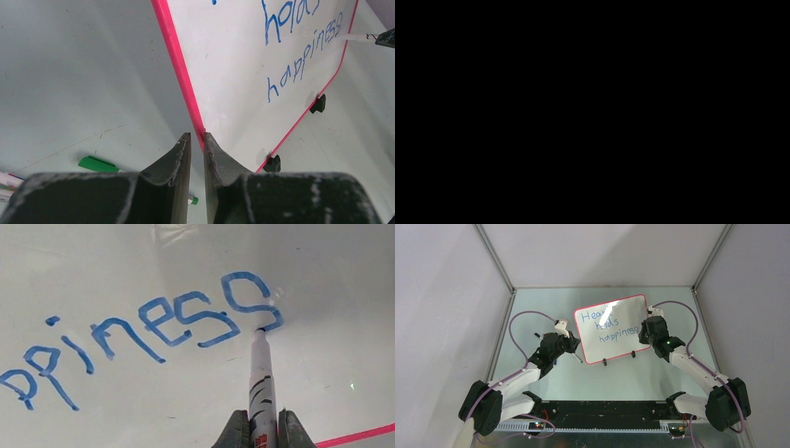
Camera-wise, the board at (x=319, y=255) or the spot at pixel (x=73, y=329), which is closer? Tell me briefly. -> The board at (x=319, y=255), by the look of it.
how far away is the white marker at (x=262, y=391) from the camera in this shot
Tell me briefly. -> The white marker at (x=262, y=391) sits about 136 millimetres away.
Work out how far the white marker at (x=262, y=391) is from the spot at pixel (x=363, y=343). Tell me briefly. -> Best guess: 74 millimetres.
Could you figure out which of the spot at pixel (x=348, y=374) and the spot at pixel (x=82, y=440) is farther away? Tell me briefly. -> The spot at pixel (x=82, y=440) is deeper.
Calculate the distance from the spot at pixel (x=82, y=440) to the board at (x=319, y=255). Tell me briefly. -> 165 millimetres or so.
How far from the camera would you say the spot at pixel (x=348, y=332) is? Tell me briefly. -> It's roughly 179 millimetres from the lens.
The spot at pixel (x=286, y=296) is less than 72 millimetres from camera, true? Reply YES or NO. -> NO
